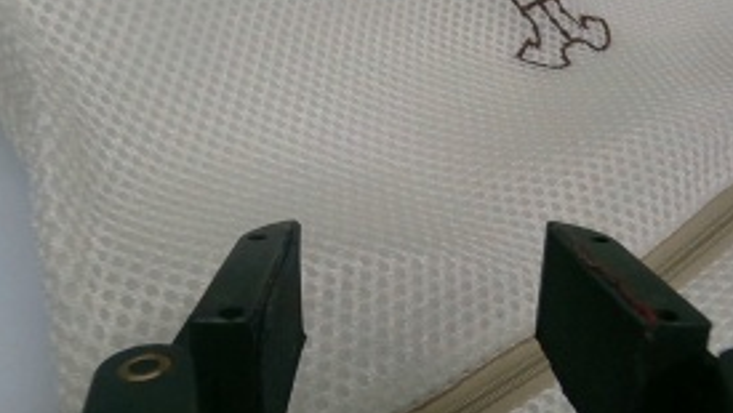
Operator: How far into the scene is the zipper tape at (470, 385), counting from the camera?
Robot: 14.0 centimeters
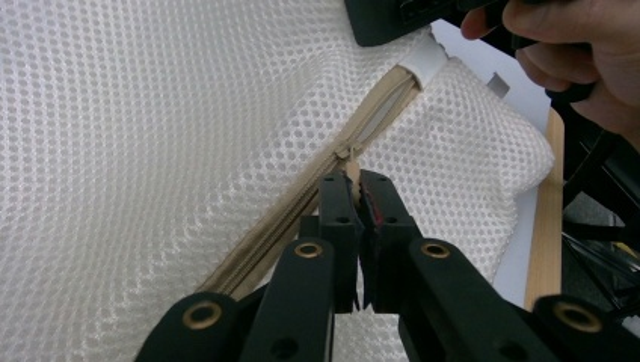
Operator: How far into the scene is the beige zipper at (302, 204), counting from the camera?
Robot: 11.0 centimeters
